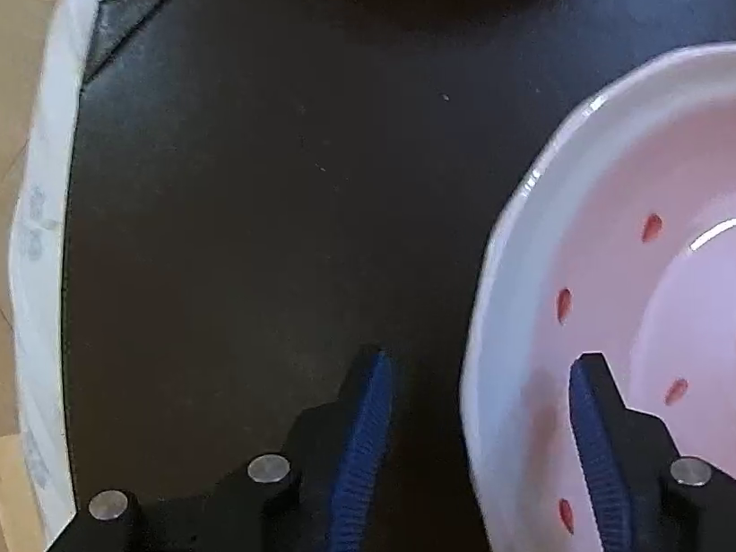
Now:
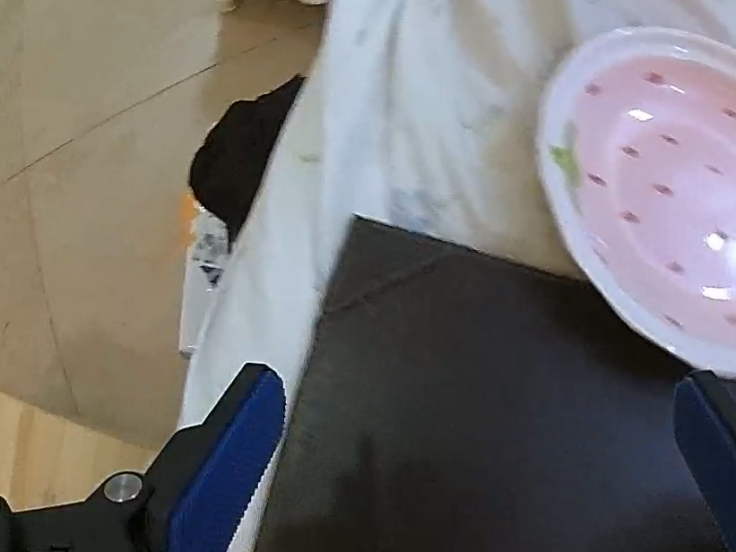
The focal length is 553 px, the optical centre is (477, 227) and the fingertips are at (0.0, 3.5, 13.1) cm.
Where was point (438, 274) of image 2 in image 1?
[174, 2]
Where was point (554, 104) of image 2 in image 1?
out of view
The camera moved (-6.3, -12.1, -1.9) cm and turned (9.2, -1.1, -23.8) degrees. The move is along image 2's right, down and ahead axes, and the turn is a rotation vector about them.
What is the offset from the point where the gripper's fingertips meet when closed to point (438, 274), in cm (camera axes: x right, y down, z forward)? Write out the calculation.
In image 1: (174, 2)
Lens distortion: too large to triangulate
Estimated depth ≈ 22.2 cm
Right of the camera = (x - centre x) · depth / focal length = (438 - 477) · 22.2 / 553 = -1.6 cm
Down from the camera = (y - centre y) · depth / focal length = (274 - 227) · 22.2 / 553 = 1.9 cm
From the fingertips = (right, down, depth) - fingertips = (-1.6, 1.9, 22.2) - (0.0, 3.5, 13.1) = (-1.6, -1.6, 9.1) cm
Would closing now pinch that exact spot? no
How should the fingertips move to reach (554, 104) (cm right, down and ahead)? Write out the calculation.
In image 1: out of view, so can't triangulate
Estimated depth ≈ 25.5 cm
Right of the camera = (x - centre x) · depth / focal length = (554 - 477) · 25.5 / 553 = 3.6 cm
Down from the camera = (y - centre y) · depth / focal length = (104 - 227) · 25.5 / 553 = -5.7 cm
From the fingertips = (right, down, depth) - fingertips = (3.6, -5.7, 25.5) - (0.0, 3.5, 13.1) = (3.6, -9.2, 12.4) cm
Would closing now pinch that exact spot? no
